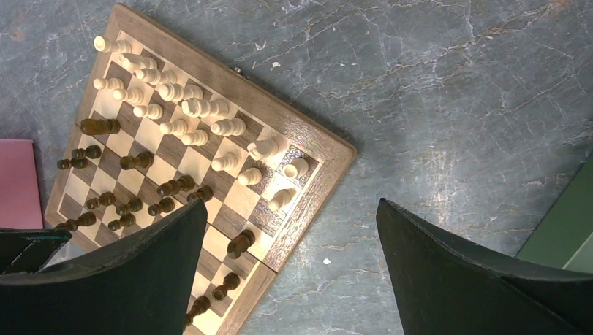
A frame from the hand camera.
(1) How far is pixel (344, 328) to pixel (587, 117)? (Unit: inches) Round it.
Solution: 11 inches
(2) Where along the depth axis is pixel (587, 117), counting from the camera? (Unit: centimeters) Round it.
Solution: 24 centimeters
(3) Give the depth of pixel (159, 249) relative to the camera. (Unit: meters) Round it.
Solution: 0.10 meters
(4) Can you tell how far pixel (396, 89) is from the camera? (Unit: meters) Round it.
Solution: 0.28 meters
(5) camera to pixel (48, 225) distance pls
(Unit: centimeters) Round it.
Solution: 43 centimeters
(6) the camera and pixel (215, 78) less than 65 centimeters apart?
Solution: yes
